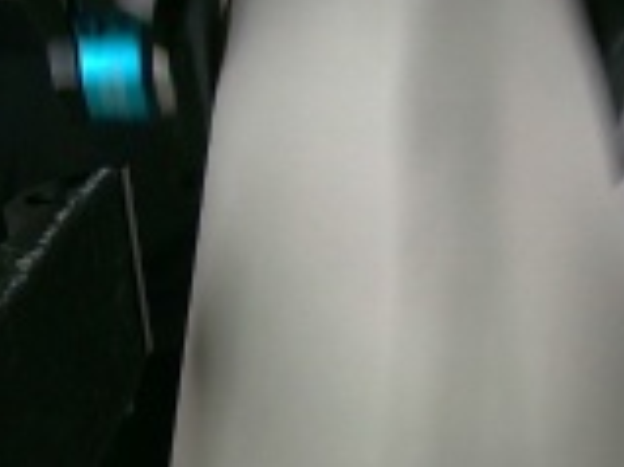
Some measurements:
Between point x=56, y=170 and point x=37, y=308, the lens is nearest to point x=37, y=308.
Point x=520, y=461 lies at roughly 8.8cm from the camera.
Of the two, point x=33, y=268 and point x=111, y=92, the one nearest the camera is point x=33, y=268.
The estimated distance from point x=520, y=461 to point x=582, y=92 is 5.8cm.
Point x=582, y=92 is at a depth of 12.1cm.
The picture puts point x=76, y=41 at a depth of 12.9cm.
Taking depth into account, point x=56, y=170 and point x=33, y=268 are 31.1cm apart.
